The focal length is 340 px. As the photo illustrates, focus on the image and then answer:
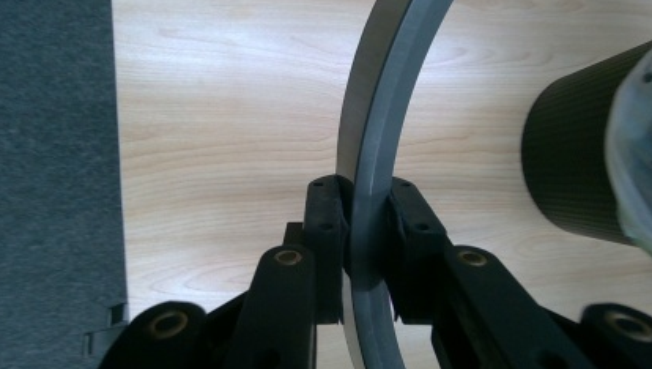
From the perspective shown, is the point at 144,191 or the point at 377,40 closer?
the point at 377,40

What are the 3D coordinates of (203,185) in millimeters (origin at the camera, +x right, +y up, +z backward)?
(-111, -1, -311)

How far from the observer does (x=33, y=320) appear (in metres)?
0.838

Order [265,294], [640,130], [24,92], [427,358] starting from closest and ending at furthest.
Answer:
1. [265,294]
2. [640,130]
3. [427,358]
4. [24,92]

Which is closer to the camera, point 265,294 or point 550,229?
point 265,294

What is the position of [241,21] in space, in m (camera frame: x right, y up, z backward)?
(-0.079, 0.152, -0.319)

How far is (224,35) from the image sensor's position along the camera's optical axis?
315 mm

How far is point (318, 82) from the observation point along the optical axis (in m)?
0.336

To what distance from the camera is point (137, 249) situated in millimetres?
299

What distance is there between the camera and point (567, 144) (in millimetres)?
332

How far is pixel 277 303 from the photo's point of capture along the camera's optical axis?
2.36 inches

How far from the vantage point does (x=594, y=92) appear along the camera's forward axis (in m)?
0.318

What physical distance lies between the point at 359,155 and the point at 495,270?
40 millimetres

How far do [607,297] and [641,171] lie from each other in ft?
0.818

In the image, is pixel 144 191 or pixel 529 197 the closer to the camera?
pixel 144 191

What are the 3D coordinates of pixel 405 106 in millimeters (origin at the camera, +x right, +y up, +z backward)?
(20, 19, -85)

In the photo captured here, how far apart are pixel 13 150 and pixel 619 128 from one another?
113.5cm

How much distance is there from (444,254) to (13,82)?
1.108 metres

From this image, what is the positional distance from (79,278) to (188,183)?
2.576 feet

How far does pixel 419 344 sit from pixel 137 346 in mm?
368

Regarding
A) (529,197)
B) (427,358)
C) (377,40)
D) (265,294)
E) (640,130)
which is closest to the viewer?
(265,294)

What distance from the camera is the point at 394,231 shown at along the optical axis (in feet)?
0.278

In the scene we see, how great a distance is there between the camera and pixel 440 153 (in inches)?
14.44
